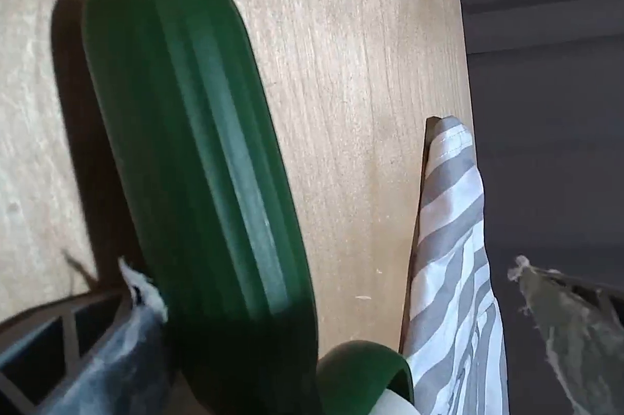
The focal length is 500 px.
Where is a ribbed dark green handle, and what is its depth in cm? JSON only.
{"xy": [181, 97], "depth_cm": 8.4}
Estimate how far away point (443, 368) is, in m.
0.249
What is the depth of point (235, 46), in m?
0.092
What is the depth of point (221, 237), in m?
0.087
